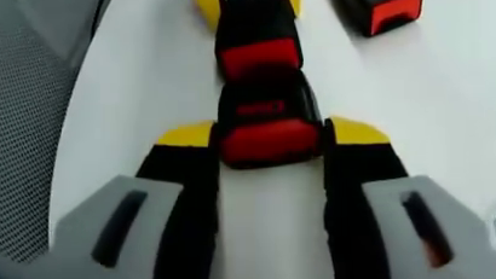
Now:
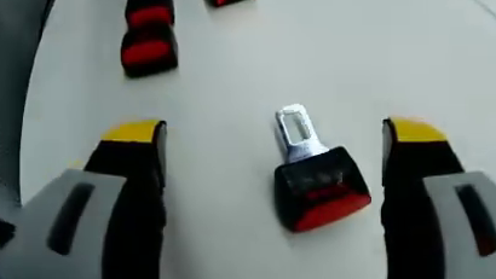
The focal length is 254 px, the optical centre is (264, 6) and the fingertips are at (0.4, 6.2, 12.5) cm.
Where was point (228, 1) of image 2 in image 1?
[385, 28]
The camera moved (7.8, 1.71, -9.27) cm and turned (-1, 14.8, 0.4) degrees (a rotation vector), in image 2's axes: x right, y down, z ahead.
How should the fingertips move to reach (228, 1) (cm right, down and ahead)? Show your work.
Match in image 1: (385, 28)
Lens distortion: too large to triangulate
Depth by eye ~ 27.1 cm
Right of the camera = (x - centre x) * depth / focal length = (228 - 264) * 27.1 / 254 = -3.8 cm
Down from the camera = (y - centre y) * depth / focal length = (1 - 6) * 27.1 / 254 = -0.5 cm
Offset = (right, down, depth) - fingertips = (-3.8, -0.5, 27.1) - (0.4, 6.2, 12.5) = (-4.2, -6.7, 14.6) cm
Between the fingers? no
